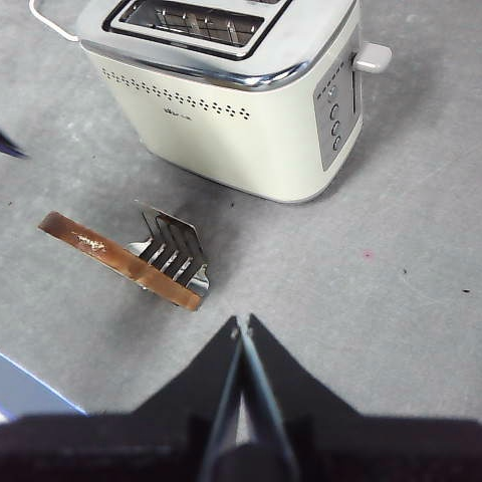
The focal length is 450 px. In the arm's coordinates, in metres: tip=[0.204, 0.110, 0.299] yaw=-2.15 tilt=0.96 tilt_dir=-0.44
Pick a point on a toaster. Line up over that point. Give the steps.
Toaster: pixel (235, 90)
Spot straight below the gripper: (308, 472)
Gap right in the image ≈ -0.028 m
Gap up in the image ≈ 0.241 m
Image right, in the arm's axes = (cos(yaw), sin(yaw)) = (cos(-2.15), sin(-2.15)) = (-0.547, -0.837)
Image up, in the arm's axes = (-sin(yaw), cos(yaw)) = (0.837, -0.547)
Move = gap right × image right + gap up × image up = -0.028 × (-0.547, -0.837) + 0.241 × (0.837, -0.547) = (0.217, -0.108) m
Target = tip + move = (0.204, 0.110) + (0.217, -0.108) = (0.421, 0.002) m
Length of the move = √(0.217² + (-0.108)²) = 0.242 m
Lined up before the move (within 0.02 m)? 0.242 ≥ 0.02, so no
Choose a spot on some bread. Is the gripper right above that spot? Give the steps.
Bread: pixel (115, 256)
Spot straight below the gripper: (308, 472)
Gap right in the image ≈ -0.126 m
Gap up in the image ≈ 0.131 m
Image right, in the arm's axes = (cos(yaw), sin(yaw)) = (cos(-2.15), sin(-2.15)) = (-0.547, -0.837)
Image up, in the arm's axes = (-sin(yaw), cos(yaw)) = (0.837, -0.547)
Move = gap right × image right + gap up × image up = -0.126 × (-0.547, -0.837) + 0.131 × (0.837, -0.547) = (0.179, 0.034) m
Target = tip + move = (0.204, 0.110) + (0.179, 0.034) = (0.383, 0.144) m
Length of the move = √(0.179² + 0.034²) = 0.182 m
Lined up (within 0.02 m)? 0.182 ≥ 0.02, so no
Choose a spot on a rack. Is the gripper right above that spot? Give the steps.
Rack: pixel (170, 246)
Spot straight below the gripper: (308, 472)
Gap right in the image ≈ -0.130 m
Gap up in the image ≈ 0.213 m
Image right, in the arm's axes = (cos(yaw), sin(yaw)) = (cos(-2.15), sin(-2.15)) = (-0.547, -0.837)
Image up, in the arm's axes = (-sin(yaw), cos(yaw)) = (0.837, -0.547)
Move = gap right × image right + gap up × image up = -0.130 × (-0.547, -0.837) + 0.213 × (0.837, -0.547) = (0.249, -0.008) m
Target = tip + move = (0.204, 0.110) + (0.249, -0.008) = (0.453, 0.102) m
Length of the move = √(0.249² + (-0.008)²) = 0.249 m
Lined up (within 0.02 m)? 0.249 ≥ 0.02, so no
